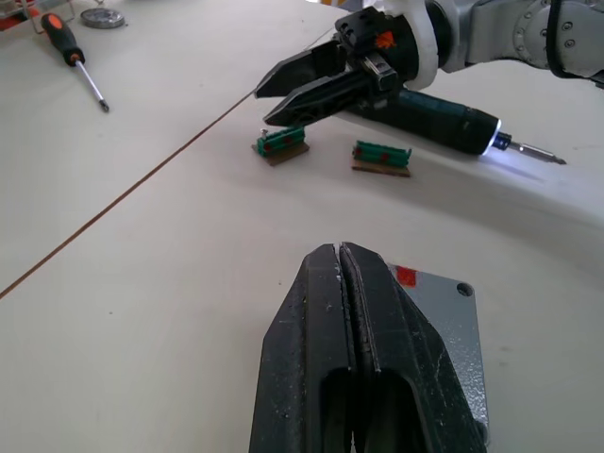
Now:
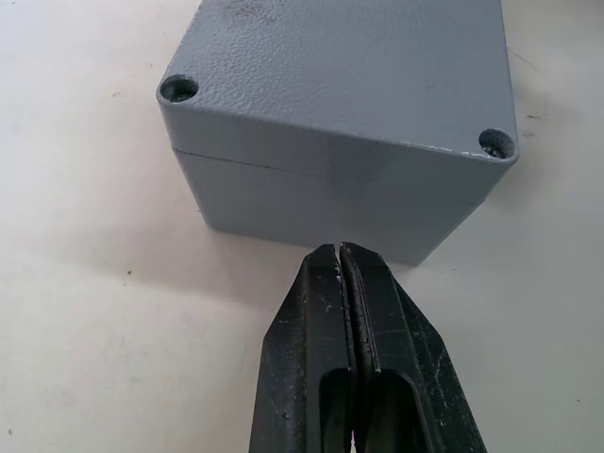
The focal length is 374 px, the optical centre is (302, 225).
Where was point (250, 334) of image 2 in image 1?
out of view
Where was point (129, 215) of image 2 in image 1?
[218, 417]
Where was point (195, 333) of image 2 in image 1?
out of view
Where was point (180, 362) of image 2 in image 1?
out of view
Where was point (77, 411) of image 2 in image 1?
out of view
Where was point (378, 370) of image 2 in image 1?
on the gripper
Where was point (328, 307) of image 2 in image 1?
on the gripper
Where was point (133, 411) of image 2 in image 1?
out of view
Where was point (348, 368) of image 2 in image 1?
on the gripper
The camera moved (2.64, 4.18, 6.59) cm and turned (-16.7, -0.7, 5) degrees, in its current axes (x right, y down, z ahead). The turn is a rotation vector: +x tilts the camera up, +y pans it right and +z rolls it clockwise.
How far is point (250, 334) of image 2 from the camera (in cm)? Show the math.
Same point in image 1: out of view, so can't triangulate
Estimated depth ≈ 10.8 cm
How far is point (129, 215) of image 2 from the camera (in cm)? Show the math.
Same point in image 1: (218, 417)
Lens distortion: small
Without the rotation = (218, 417) rotated by (16.7, 0.7, -5) degrees = (242, 299)
Shift in x = 242 - 129 = 113 px
Pixels from centre = 242 - 302 = -60 px
Depth = (focal length · move right - pixels from centre · move ahead) / shift = (374 · 2.64 - (-60) · 6.59) / 113 = (987.36 - (-395.4)) / 113 = 1382.76 / 113 = 12.2 cm
